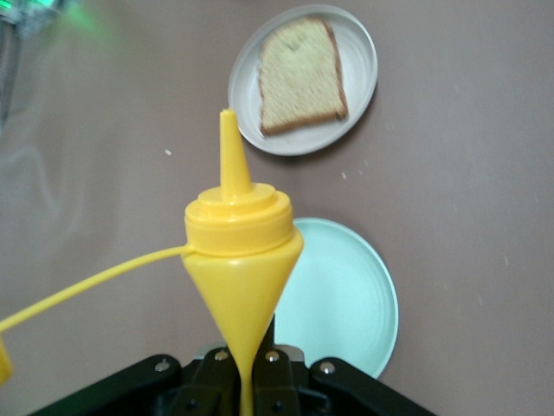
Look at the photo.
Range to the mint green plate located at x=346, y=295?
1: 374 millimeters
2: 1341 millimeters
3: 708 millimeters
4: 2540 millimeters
1
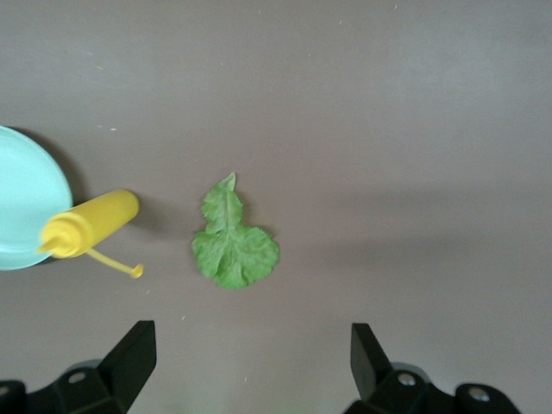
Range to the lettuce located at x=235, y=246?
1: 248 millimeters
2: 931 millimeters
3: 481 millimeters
3
